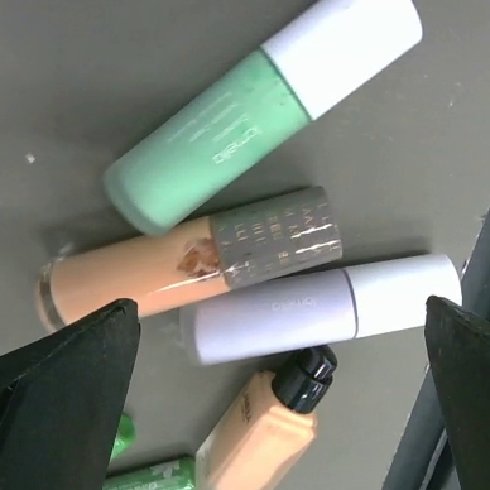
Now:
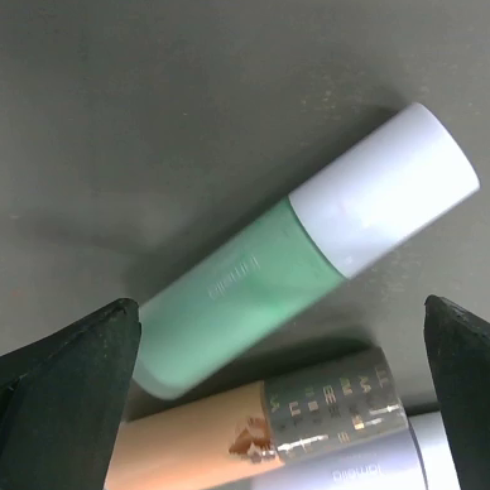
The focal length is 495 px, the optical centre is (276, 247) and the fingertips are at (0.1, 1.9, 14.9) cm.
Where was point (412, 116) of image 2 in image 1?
out of view
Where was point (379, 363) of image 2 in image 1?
[321, 196]
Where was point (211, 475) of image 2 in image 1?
[159, 293]
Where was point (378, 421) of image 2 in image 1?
[317, 249]
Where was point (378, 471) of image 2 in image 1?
[313, 303]
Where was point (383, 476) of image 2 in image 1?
[318, 310]
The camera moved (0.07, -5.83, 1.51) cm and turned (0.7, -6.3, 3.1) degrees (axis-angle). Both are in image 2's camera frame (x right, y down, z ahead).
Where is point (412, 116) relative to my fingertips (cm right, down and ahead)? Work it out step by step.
Match in image 1: out of view, so can't triangulate
Depth ≈ 13.6 cm
Right of the camera = (x − centre x) × depth / focal length = (412 − 276) × 13.6 / 495 = 3.7 cm
Down from the camera = (y − centre y) × depth / focal length = (116 − 247) × 13.6 / 495 = -3.6 cm
Offset = (right, down, depth) − fingertips = (3.7, -3.6, 13.6) − (0.1, 1.9, 14.9) = (3.6, -5.5, -1.3) cm
Would the fingertips close on that exact spot? no
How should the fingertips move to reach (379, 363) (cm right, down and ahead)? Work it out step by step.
Match in image 1: (321, 196)
Lens distortion: small
With the camera's turn undone = (321, 196) rotated by (-0.7, 6.3, -3.1) degrees = (374, 197)
Parallax in y = 197 − 363 = -166 px
Pixels from centre = 197 − 247 = -50 px
Depth = (focal length × move down − pixels from centre × move ahead) / parallax = (495 × (-5.83) − (-50) × 1.51) / (-166) = (-2885.85 − (-75.5)) / (-166) = -2810.35 / (-166) = 16.9 cm
Right of the camera = (x − centre x) × depth / focal length = (379 − 276) × 16.9 / 495 = 3.5 cm
Down from the camera = (y − centre y) × depth / focal length = (363 − 247) × 16.9 / 495 = 4.0 cm
Offset = (right, down, depth) − fingertips = (3.5, 4.0, 16.9) − (0.1, 1.9, 14.9) = (3.4, 2.1, 2.0) cm
Would the fingertips close on that exact spot? no
